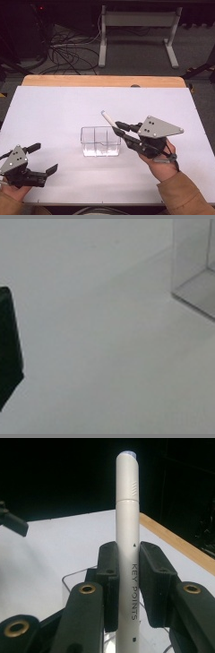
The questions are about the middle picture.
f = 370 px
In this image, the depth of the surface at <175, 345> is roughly 219 mm.
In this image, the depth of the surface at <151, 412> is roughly 187 mm.
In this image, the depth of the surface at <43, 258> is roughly 301 mm.
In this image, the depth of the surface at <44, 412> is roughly 194 mm.
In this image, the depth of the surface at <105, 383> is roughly 204 mm.
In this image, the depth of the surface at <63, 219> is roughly 347 mm.
